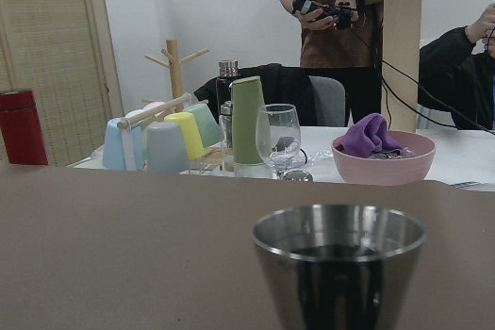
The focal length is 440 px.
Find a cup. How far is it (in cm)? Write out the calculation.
Position in the image: (166, 149)
Endpoints: (147, 148), (185, 147)
Span in pixels = √((185 − 147)² + (148 − 147)²) = 38 px
True span ≈ 6.3 cm
Depth = focal length × true span / span in pixels = 440 × 6.3 / 38 = 72.9 cm
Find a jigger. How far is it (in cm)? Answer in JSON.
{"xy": [338, 262], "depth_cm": 16.9}
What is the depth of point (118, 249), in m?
0.48
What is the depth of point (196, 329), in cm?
35.5
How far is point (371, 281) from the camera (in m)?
0.17
